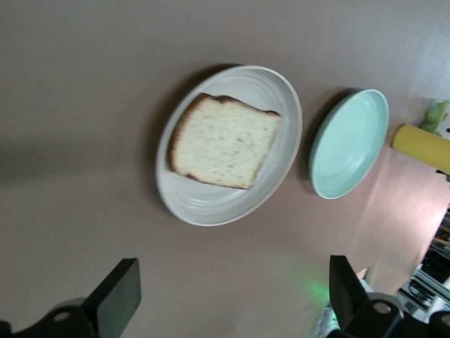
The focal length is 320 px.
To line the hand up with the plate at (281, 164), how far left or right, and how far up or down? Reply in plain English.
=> Needs 0.043 m to the right and 0.008 m up to point at the plate at (281, 164).
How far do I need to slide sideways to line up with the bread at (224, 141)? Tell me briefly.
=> Something like 0.028 m to the left.
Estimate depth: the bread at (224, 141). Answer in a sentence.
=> I'd estimate 0.373 m.
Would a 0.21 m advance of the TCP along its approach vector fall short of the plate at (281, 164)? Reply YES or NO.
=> YES.
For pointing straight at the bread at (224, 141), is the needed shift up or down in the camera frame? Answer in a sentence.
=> Head up to aim at the bread at (224, 141).
